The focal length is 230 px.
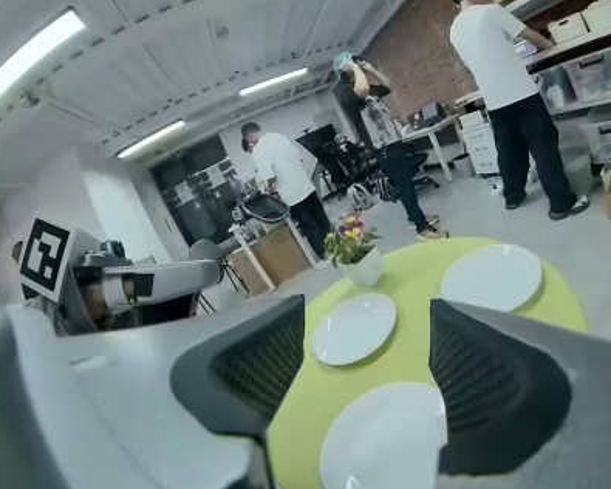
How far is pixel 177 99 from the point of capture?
313.9cm

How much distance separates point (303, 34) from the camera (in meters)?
2.63

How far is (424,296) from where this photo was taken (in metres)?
0.35

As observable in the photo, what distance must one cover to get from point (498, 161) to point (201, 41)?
128.14 inches

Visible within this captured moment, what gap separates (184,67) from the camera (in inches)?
95.26

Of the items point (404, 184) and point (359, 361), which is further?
point (404, 184)

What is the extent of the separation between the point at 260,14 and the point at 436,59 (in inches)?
88.58

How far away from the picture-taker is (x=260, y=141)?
1921mm

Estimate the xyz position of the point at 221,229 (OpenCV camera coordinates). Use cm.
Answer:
(-189.8, -29.1, 542.7)

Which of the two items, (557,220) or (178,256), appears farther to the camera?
(178,256)

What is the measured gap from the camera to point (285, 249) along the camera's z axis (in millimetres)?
2412

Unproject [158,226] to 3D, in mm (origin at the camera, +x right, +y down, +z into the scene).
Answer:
(-3095, -255, 4806)

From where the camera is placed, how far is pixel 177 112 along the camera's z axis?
3317mm

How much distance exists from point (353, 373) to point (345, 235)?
23.4 cm

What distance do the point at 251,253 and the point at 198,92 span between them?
9.433ft

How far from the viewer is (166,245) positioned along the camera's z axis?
482.5 cm

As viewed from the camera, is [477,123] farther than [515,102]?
Yes

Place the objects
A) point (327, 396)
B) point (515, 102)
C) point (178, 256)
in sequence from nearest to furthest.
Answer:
point (327, 396) < point (515, 102) < point (178, 256)

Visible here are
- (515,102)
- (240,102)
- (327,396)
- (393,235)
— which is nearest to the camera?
(327,396)

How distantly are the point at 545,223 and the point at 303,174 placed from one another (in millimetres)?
1907

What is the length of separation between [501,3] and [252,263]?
3.06 metres

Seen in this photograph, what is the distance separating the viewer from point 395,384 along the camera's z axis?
0.822 ft

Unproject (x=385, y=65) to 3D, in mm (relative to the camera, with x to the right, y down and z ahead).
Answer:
(1179, -2847, 2884)
